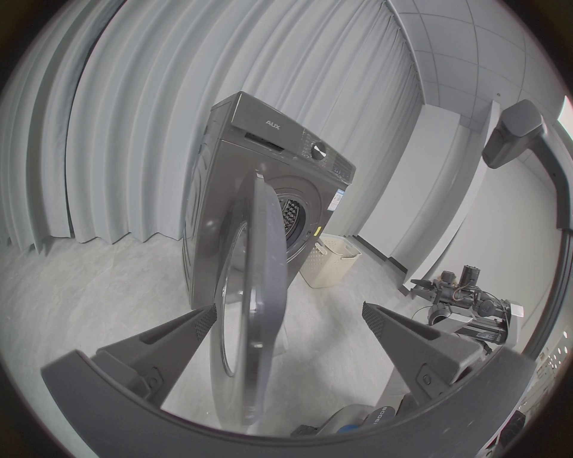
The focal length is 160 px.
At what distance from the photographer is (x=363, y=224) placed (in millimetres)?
2593

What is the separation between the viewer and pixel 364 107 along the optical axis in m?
1.129

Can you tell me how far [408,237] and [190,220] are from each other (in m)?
2.936

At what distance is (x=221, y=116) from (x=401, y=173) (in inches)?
111.34

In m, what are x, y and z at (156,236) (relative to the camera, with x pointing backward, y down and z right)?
(-0.863, 0.052, -0.869)

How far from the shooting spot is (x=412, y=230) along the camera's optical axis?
213.1 centimetres

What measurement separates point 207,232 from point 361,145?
5.438 ft

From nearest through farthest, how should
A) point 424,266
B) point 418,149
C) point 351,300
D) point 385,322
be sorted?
point 385,322 → point 351,300 → point 424,266 → point 418,149

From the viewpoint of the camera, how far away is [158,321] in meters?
0.478

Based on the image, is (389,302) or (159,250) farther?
(389,302)

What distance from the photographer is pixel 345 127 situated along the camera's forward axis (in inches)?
45.60

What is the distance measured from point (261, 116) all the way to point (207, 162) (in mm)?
192

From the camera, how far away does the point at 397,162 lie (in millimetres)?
2096

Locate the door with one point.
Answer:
[256, 287]

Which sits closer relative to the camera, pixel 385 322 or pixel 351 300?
pixel 385 322

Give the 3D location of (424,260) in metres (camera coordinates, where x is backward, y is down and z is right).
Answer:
(-1.459, 0.381, 1.678)

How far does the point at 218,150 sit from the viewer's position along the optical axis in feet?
1.089

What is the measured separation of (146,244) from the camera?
2.512ft
